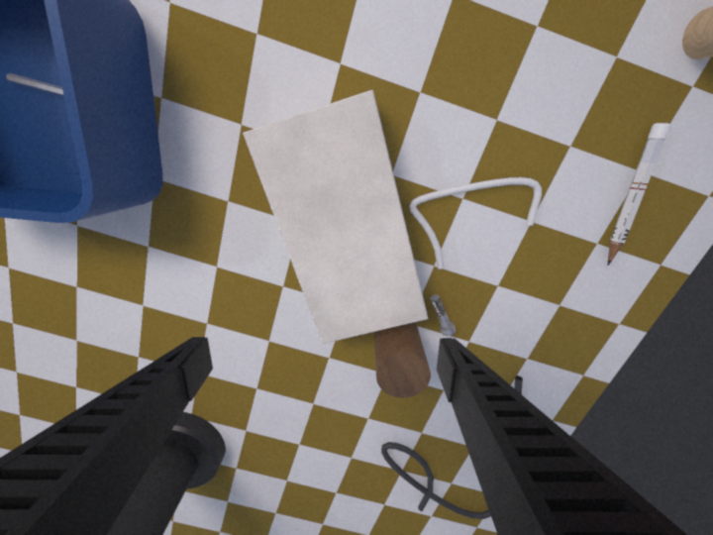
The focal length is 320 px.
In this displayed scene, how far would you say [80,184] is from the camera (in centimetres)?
24.7

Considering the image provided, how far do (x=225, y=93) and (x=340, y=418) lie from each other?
0.303 m

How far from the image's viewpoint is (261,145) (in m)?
0.203

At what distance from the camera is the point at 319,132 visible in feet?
0.653

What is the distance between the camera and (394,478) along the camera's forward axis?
0.353 meters

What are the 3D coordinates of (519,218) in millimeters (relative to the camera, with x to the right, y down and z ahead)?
(127, -38, 250)

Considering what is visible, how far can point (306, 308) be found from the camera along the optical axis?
283 mm

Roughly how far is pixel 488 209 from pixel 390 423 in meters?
0.229

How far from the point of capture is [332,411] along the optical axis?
0.323 m

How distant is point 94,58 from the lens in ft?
0.578

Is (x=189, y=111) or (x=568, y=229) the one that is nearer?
(x=189, y=111)

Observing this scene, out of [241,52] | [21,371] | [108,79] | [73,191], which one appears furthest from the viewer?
[21,371]

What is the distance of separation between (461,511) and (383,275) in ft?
1.034

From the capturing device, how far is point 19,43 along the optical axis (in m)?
0.215

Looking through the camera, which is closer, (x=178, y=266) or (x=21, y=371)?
(x=178, y=266)

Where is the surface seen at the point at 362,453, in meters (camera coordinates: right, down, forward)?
(0.007, 0.198, 0.341)

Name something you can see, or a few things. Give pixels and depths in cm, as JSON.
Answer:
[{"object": "bolt", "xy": [443, 317], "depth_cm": 27.1}, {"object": "pencil", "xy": [638, 187], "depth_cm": 23.1}, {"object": "box", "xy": [341, 216], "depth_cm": 21.7}, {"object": "bin", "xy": [94, 104], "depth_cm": 17.9}, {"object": "cylinder", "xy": [401, 361], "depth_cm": 23.0}]

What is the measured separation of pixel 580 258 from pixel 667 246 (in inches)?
2.61
